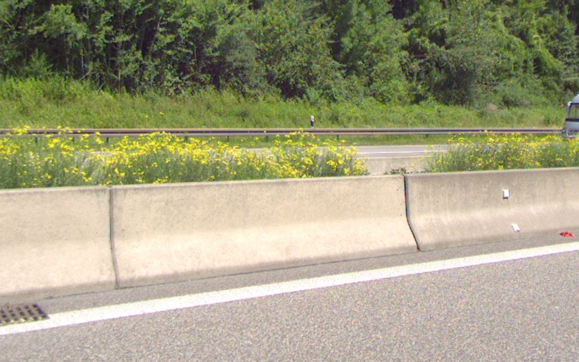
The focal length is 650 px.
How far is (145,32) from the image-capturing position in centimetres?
3605

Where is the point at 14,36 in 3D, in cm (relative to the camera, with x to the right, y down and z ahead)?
(-1346, -677, 3056)

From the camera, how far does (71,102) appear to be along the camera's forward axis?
9563mm

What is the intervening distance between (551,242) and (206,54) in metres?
32.1

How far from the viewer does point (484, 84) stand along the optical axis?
152 ft

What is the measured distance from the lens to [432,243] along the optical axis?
7.59 metres

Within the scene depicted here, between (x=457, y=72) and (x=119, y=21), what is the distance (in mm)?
24374

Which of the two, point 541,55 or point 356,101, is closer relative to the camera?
point 356,101

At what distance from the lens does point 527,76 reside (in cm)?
5411

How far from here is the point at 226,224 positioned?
628cm

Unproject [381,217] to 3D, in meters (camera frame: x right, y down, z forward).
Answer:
(1.02, 0.37, 7.41)

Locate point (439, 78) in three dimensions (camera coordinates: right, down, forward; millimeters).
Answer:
(10356, -6884, 45551)

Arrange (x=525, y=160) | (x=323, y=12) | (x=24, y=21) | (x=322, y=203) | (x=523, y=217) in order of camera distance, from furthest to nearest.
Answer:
(x=323, y=12)
(x=24, y=21)
(x=525, y=160)
(x=523, y=217)
(x=322, y=203)

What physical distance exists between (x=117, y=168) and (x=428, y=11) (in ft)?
143

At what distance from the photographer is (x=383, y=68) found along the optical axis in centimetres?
4396

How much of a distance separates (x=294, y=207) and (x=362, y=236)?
33.6 inches

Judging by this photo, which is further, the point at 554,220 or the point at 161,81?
the point at 161,81

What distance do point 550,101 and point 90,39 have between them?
36.6 m

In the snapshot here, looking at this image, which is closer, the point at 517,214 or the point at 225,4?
the point at 517,214

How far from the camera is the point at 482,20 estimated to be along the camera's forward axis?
54760mm

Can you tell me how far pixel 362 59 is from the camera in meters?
45.6

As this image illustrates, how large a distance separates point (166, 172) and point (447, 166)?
4441mm

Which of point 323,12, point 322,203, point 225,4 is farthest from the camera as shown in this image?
point 323,12
